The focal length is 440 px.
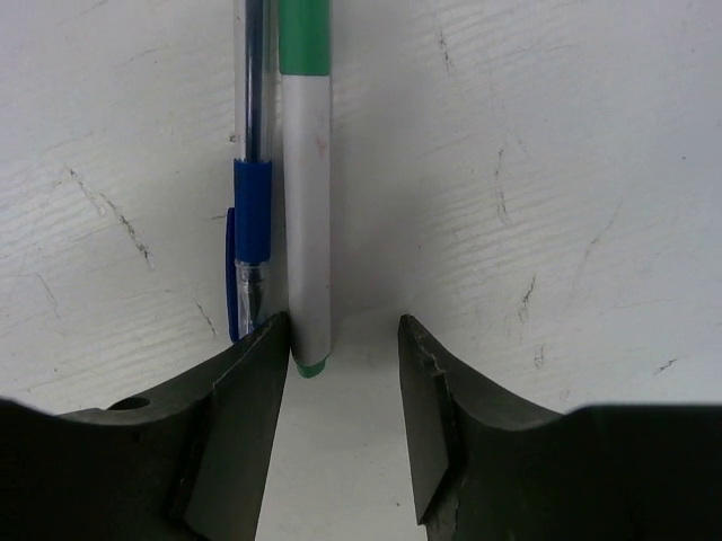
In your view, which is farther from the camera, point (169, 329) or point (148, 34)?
point (169, 329)

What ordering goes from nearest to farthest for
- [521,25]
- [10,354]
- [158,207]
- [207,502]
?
[207,502], [521,25], [158,207], [10,354]

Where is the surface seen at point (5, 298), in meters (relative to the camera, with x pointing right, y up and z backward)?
(-0.120, -0.007, -0.147)

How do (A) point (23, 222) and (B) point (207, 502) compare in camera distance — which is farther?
(A) point (23, 222)

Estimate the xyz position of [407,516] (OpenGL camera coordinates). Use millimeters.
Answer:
(20, -105, -191)

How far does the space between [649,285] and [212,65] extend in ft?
0.48

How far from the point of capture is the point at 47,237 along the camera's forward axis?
0.451 feet

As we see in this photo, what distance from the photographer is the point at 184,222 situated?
0.14 metres

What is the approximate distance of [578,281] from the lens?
0.14 metres

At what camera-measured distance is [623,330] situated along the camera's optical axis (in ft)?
0.49

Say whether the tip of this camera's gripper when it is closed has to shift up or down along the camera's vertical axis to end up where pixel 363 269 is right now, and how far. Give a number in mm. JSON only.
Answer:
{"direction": "up", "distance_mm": 19}

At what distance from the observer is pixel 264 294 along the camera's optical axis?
140mm

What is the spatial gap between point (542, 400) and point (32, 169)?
7.26 inches

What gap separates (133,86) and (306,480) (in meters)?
0.16

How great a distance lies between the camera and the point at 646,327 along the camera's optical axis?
5.85 inches

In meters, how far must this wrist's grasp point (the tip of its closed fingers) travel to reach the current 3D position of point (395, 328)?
0.02

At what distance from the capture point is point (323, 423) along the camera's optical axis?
169mm

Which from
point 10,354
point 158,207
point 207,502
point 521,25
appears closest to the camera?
point 207,502

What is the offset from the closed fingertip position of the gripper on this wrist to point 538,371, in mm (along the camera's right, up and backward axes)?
(70, -17, -8)

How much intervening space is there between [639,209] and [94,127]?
0.526 ft

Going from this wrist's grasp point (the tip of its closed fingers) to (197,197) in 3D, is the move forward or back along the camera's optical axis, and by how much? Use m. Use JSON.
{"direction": "back", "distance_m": 0.018}

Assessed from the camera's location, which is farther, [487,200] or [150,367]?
[150,367]

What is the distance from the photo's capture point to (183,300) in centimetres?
14.6

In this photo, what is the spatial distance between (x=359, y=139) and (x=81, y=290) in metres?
0.10

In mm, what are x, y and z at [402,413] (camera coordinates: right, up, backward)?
(15, -51, -166)

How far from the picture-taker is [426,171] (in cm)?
12.8
